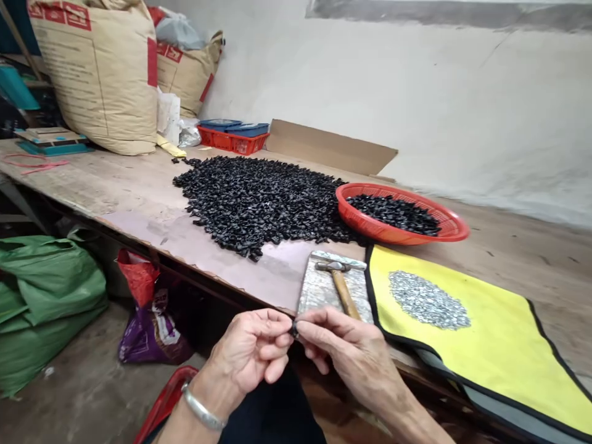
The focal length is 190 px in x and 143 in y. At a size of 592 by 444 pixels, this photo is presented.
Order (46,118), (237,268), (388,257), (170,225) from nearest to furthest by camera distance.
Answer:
(237,268) < (170,225) < (388,257) < (46,118)

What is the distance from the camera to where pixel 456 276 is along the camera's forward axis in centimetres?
53.7

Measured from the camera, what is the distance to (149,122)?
630mm

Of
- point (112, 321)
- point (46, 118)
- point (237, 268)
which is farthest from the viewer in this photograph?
point (46, 118)

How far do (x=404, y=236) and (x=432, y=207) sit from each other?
242 mm

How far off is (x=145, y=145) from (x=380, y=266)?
3.149 feet

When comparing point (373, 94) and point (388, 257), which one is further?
point (373, 94)

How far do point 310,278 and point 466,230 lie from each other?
1.397ft

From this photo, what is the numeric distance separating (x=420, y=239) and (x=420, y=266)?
81 mm

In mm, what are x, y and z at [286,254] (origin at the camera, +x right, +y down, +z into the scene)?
(-23, 92, 431)

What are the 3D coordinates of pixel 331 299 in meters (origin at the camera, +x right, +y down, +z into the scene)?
(0.053, 0.171, 0.351)

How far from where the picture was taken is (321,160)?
1.08m

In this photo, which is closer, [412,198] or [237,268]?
[237,268]

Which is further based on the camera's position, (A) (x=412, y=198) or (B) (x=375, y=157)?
(B) (x=375, y=157)

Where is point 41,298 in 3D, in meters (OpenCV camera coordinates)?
(-0.735, 0.303, 0.399)

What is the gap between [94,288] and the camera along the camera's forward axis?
52.7 centimetres

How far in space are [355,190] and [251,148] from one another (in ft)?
1.90

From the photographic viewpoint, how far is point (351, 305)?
0.34 metres

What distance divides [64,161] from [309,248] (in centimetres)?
86.0

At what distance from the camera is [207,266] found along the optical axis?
0.33m

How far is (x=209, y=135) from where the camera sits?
880 millimetres

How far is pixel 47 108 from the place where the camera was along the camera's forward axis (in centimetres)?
78.9

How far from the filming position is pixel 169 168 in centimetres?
61.0
